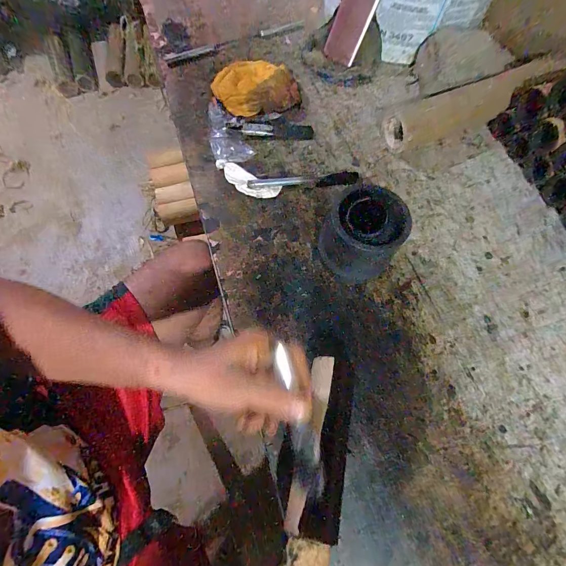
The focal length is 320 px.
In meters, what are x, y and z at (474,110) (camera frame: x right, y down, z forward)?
(0.342, -0.308, 0.565)

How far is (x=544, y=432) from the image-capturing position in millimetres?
399

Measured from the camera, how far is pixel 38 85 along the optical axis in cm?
122.7

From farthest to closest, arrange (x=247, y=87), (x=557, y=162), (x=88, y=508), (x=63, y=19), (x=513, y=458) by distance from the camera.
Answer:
(x=63, y=19), (x=247, y=87), (x=557, y=162), (x=513, y=458), (x=88, y=508)

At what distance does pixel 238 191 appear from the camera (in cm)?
51.7

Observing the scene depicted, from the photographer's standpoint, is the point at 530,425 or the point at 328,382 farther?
the point at 530,425

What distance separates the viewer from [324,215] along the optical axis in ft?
1.651

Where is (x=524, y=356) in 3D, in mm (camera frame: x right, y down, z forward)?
(332, 101, 435)

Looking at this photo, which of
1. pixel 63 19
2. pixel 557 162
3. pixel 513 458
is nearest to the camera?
pixel 513 458

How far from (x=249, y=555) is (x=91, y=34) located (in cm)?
154.2

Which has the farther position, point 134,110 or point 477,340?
point 134,110

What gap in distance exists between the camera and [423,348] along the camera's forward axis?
0.435 metres

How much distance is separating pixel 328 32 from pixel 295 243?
475mm

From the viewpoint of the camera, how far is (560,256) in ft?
1.632

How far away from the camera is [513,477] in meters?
0.380

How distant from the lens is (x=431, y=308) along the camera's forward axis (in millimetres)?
460

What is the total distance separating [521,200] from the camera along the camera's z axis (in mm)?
536

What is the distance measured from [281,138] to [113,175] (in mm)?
1091

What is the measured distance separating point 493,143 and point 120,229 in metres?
1.087

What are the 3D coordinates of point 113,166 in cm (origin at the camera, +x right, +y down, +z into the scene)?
(-72.4, -49.7, 134.8)

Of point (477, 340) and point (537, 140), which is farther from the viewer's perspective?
point (537, 140)

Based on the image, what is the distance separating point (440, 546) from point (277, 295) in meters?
0.347

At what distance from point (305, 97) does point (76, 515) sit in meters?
0.692
